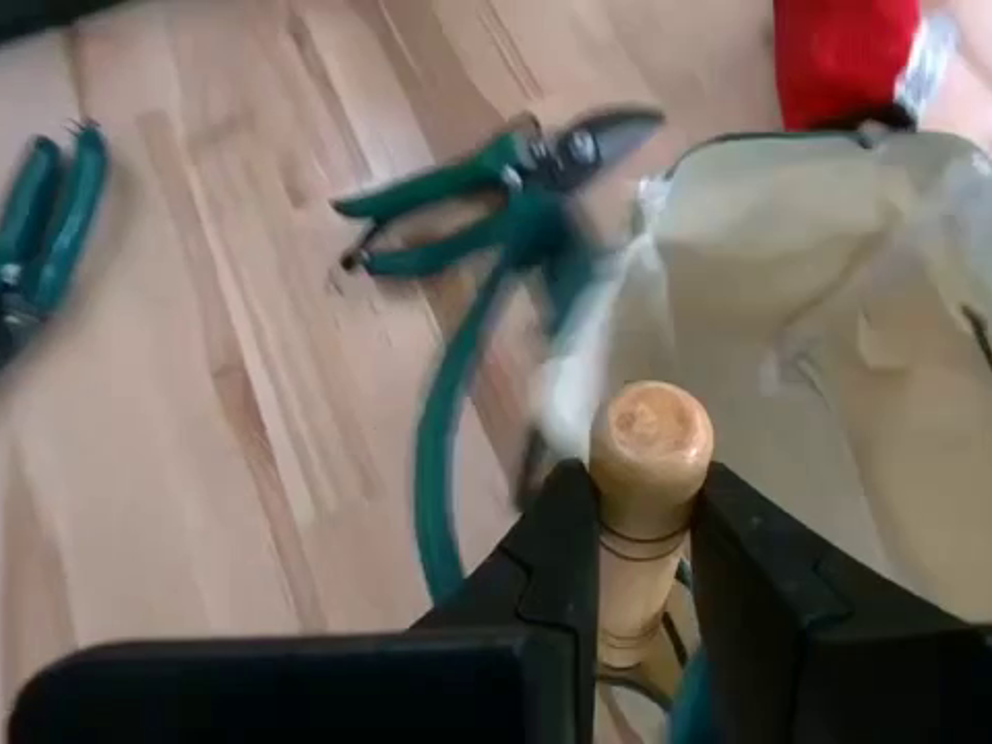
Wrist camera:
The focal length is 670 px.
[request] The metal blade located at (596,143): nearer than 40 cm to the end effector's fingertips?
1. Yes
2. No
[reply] 1
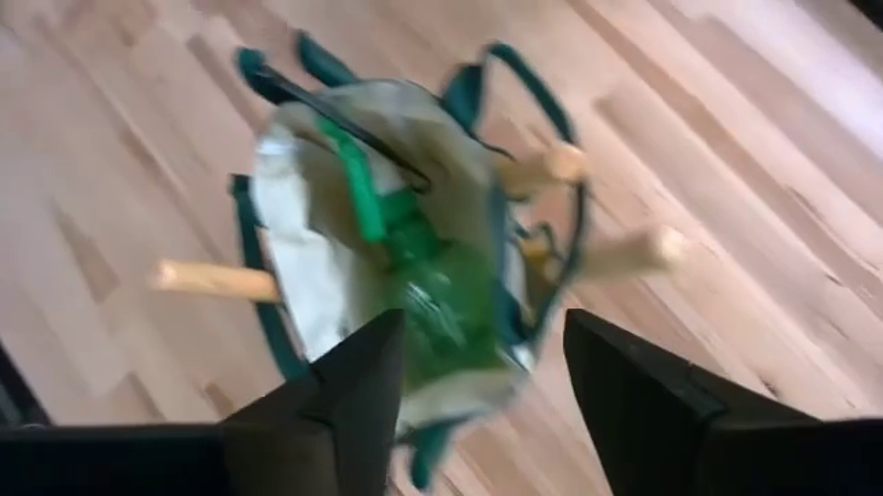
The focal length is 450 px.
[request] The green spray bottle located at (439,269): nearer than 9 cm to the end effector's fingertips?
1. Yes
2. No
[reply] 2
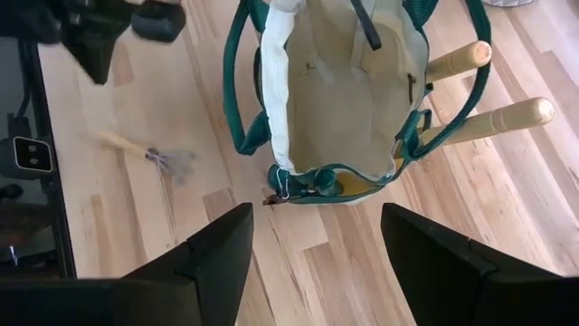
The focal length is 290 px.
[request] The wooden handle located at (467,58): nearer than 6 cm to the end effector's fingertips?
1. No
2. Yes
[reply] 1
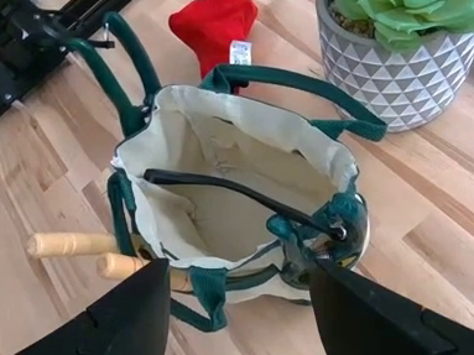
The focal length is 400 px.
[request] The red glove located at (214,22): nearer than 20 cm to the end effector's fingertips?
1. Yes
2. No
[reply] 2
